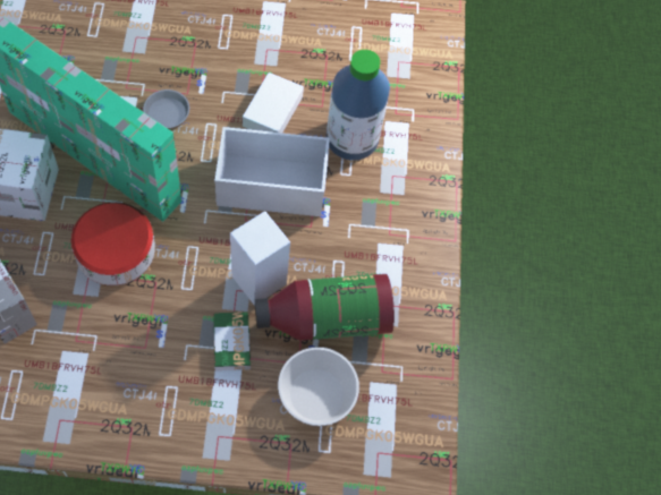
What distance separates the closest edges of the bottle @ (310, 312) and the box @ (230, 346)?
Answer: approximately 0.007 m
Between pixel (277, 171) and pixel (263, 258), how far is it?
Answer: approximately 0.185 m
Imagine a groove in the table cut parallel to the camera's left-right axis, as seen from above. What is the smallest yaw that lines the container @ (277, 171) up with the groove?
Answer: approximately 5°
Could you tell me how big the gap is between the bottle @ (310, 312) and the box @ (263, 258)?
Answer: approximately 0.005 m
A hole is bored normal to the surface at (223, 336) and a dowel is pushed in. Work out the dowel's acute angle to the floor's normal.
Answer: approximately 0°
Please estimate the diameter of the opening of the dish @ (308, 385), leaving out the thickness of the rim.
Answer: approximately 0.075 m
